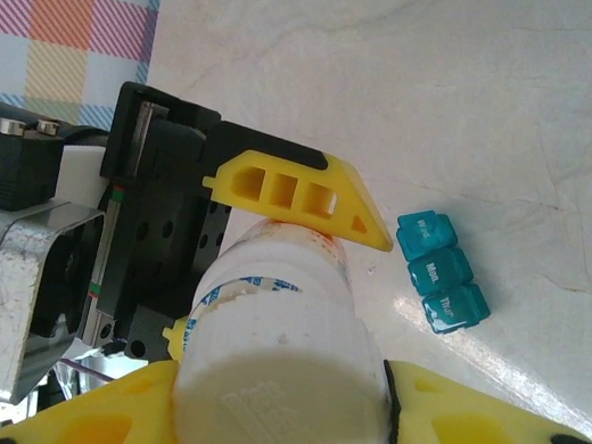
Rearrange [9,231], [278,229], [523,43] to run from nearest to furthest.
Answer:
[9,231] < [278,229] < [523,43]

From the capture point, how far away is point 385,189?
0.398 metres

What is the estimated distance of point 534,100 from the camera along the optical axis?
309 mm

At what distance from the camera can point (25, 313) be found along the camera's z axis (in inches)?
3.50

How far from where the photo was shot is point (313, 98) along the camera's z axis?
453mm

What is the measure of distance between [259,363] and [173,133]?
0.093 meters

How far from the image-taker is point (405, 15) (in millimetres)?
375

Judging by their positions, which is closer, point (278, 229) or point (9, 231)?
point (9, 231)

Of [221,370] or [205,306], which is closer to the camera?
[221,370]

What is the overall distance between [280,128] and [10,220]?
16.33 inches

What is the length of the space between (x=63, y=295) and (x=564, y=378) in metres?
0.316

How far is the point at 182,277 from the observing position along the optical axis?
0.183m

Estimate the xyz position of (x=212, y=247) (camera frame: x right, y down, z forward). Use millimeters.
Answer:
(-38, 12, 202)

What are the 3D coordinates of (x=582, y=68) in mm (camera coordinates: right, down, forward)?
(180, -97, 289)

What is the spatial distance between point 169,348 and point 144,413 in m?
0.080

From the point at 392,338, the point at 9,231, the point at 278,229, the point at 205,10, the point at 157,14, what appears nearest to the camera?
the point at 9,231

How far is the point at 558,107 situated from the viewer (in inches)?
11.78

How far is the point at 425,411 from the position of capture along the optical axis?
7.3 cm

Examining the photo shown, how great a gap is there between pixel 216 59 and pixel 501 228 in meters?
0.409

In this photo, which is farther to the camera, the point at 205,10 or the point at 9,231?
the point at 205,10

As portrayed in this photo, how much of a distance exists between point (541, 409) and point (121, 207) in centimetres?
31.0

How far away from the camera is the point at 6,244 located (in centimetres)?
8.7

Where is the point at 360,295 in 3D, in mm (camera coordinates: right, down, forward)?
(60, 68, 420)
